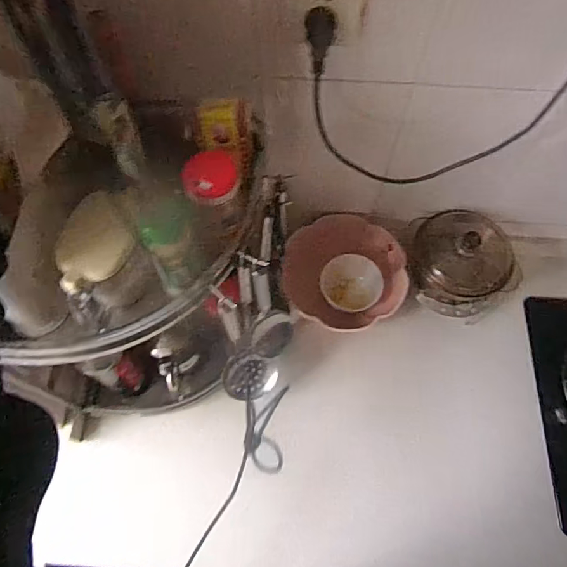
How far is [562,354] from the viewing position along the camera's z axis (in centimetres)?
86.2

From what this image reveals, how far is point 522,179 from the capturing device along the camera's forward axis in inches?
48.89

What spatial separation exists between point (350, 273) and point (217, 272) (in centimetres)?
42.6

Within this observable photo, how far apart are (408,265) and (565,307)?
0.971 feet

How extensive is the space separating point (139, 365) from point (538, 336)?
726 mm

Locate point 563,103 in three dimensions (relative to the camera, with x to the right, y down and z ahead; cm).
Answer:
(67.6, -43.4, 113.5)

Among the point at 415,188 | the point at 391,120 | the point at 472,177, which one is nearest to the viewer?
the point at 391,120

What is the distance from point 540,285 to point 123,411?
0.924 meters

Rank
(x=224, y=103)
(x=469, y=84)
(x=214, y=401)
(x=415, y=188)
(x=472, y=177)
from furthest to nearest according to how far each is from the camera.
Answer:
(x=472, y=177) → (x=415, y=188) → (x=214, y=401) → (x=469, y=84) → (x=224, y=103)

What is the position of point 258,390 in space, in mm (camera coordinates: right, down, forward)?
(-41, 173, 763)

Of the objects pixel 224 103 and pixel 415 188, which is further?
pixel 415 188

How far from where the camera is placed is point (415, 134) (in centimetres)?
68.2

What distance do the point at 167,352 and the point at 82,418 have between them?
203 mm

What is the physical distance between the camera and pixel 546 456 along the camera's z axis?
79.6 centimetres

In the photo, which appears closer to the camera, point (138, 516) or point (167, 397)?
point (138, 516)

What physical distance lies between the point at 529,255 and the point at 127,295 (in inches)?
36.61

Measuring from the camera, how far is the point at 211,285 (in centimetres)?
49.8

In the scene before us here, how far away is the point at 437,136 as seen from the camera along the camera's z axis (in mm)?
668

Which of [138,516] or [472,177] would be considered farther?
[472,177]

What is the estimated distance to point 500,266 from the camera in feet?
2.679

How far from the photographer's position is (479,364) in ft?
2.804

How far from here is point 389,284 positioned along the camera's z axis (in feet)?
2.834

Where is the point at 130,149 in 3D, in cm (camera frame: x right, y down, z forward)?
(-14.7, -12.9, 45.2)
